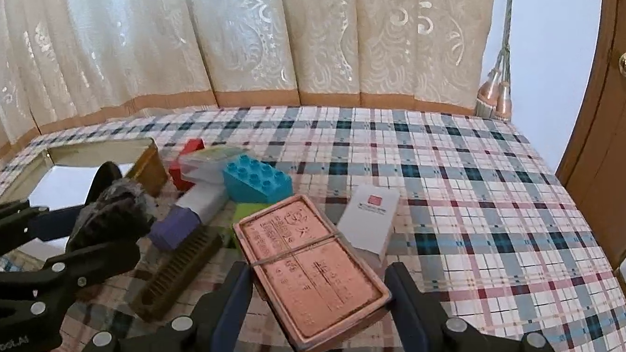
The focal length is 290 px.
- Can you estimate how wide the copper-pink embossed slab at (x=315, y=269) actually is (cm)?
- 4.2 cm
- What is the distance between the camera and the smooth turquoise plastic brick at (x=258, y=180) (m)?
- 0.249 m
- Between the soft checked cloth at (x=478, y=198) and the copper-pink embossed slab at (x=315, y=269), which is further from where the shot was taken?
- the soft checked cloth
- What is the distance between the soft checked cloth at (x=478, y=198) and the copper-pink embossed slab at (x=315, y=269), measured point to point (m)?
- 0.248 m
